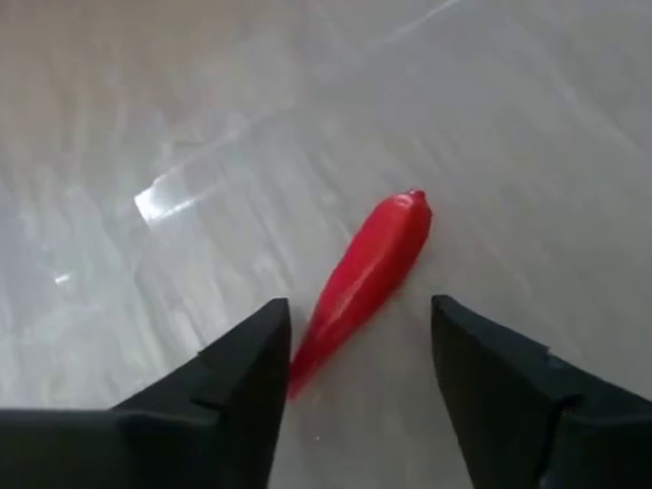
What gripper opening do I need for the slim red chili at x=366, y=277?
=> Around 1.3 centimetres.
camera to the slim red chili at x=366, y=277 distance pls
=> Around 9.5 centimetres.
